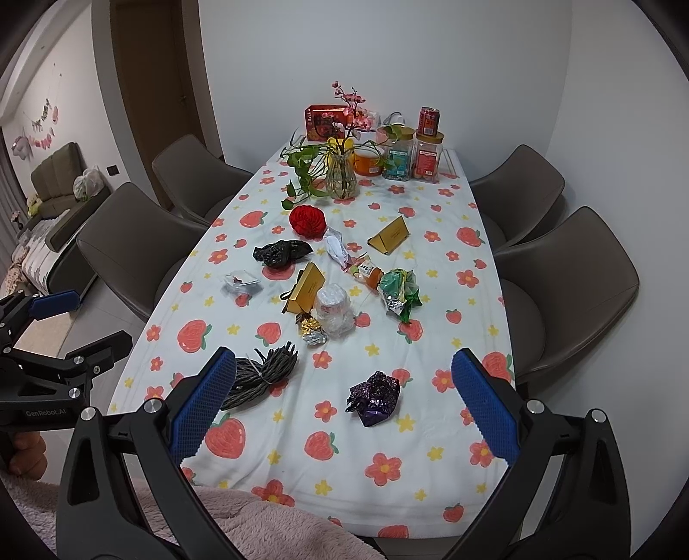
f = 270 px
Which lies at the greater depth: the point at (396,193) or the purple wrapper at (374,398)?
point at (396,193)
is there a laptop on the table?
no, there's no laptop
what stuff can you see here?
there's a table with crumpled wrappers, a bundle of dark cords, a red ball-shaped thing, gold triangular boxes, a vase of plants and some jars, with chairs around it.
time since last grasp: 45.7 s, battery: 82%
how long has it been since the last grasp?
it's been 45.7 seconds since the last grasp.
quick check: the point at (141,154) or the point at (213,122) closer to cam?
point at (141,154)
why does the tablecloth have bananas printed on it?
it doesn't have bananas, it's printed with strawberries and flowers.
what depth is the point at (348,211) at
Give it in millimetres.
726
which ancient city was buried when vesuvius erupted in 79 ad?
pompeii
